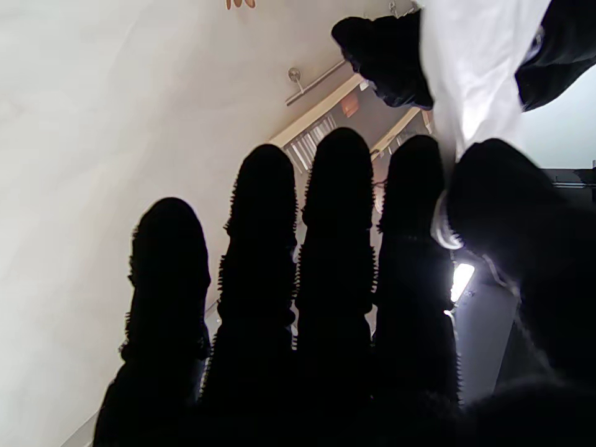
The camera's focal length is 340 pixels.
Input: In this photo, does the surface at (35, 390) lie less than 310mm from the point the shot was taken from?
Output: no
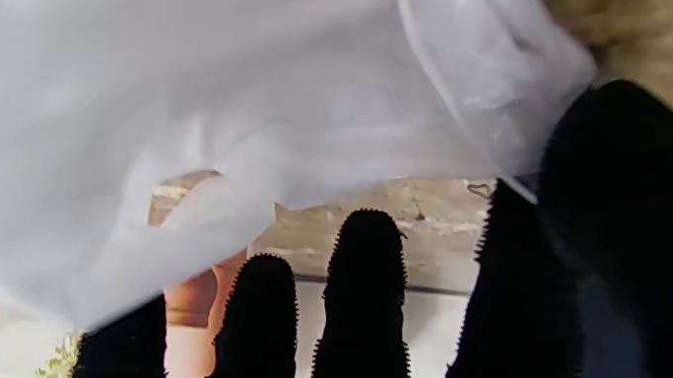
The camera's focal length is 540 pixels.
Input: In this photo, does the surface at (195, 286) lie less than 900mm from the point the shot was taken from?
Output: yes
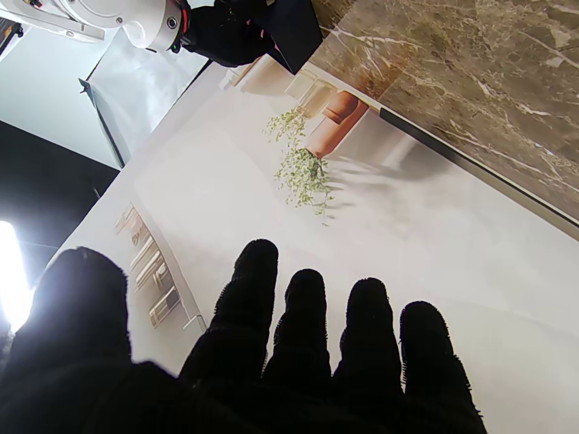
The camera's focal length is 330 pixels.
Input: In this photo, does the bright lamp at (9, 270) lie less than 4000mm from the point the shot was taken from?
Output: yes
